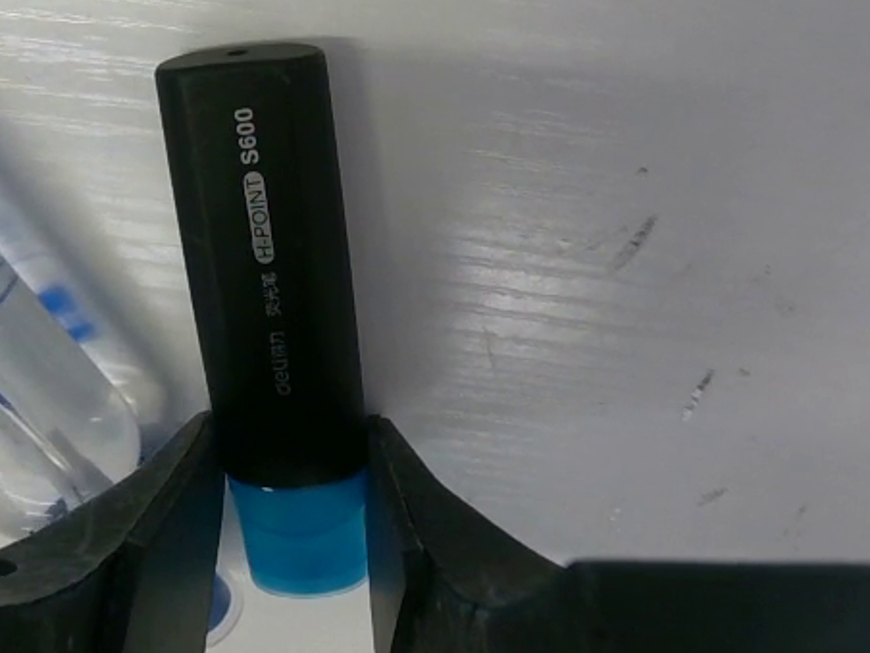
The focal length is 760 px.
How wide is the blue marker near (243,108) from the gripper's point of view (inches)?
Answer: 1.0 inches
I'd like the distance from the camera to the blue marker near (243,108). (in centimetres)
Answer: 10.0 centimetres
